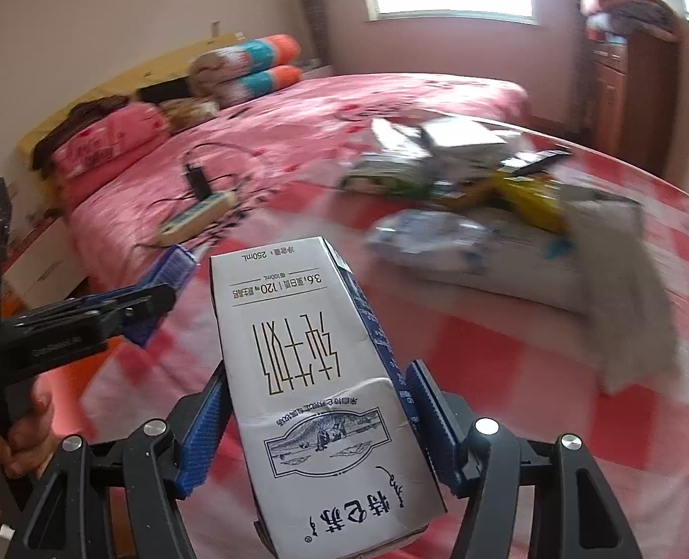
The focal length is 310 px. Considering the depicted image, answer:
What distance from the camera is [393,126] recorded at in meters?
0.430

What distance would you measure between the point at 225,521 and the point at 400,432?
0.407 feet

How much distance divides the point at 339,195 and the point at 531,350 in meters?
0.235

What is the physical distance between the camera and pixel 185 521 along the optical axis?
0.120 metres

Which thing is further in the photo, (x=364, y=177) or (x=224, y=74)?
(x=224, y=74)

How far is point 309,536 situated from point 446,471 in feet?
0.137

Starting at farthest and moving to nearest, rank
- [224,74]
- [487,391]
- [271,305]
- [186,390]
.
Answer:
[224,74] → [186,390] → [487,391] → [271,305]

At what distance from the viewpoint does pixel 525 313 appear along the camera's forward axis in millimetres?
181

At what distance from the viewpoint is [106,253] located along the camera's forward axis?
0.623 m

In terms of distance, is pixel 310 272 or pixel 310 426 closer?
pixel 310 426

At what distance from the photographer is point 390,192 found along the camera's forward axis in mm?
286

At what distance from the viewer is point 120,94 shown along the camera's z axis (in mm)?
1229

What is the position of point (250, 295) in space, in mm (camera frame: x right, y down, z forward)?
(-36, 6, 115)

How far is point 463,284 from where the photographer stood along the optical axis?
0.663 feet

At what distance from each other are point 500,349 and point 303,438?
0.137 meters

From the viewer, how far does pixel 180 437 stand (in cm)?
6.6

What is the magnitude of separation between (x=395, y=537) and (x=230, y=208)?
0.604m

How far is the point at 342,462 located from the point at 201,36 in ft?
9.114

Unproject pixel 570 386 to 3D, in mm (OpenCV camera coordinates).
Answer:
(136, 62, 140)

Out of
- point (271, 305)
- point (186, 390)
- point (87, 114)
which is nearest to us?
point (271, 305)

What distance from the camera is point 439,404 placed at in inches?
3.31

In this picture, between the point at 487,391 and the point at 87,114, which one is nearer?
the point at 487,391

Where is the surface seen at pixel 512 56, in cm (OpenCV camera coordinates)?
(132.1, -171.1, 165.0)
